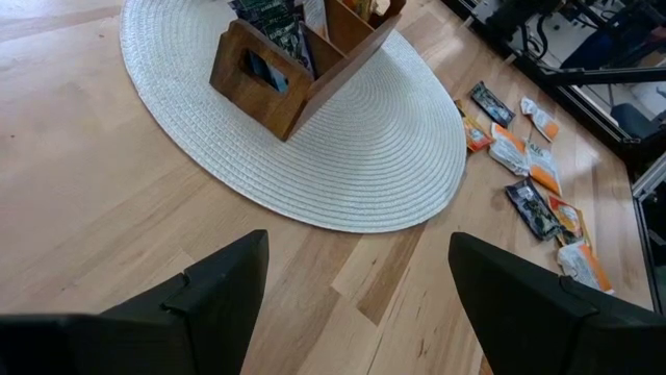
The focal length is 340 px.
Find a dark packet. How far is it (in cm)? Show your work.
Pixel: (537, 215)
Opposite edges: (516, 183), (552, 237)
Apparent size = √((552 − 516)² + (237 − 183)²) = 65 px
Actual size ≈ 7.4 cm
Depth = focal length × actual size / apparent size = 340 × 7.4 / 65 = 38.7 cm
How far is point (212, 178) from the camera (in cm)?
23.8
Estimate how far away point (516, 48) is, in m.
0.649
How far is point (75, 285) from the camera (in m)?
0.172
